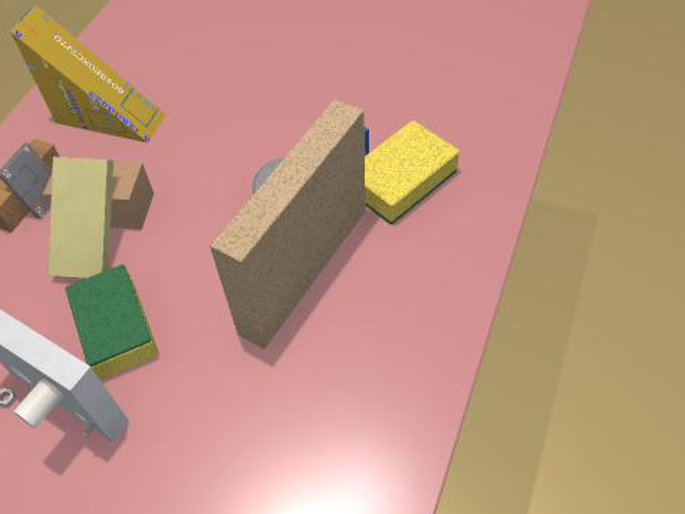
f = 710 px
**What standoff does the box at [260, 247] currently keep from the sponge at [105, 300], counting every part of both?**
83 mm.

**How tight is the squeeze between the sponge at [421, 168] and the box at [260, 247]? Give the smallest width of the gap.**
6 mm.

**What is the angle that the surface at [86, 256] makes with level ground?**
39°.

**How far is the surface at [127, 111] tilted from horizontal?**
47°.

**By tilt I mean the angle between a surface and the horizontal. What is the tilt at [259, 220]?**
0°.

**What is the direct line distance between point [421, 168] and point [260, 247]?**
267 mm.

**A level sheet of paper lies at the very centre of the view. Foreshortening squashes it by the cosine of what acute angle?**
34°.

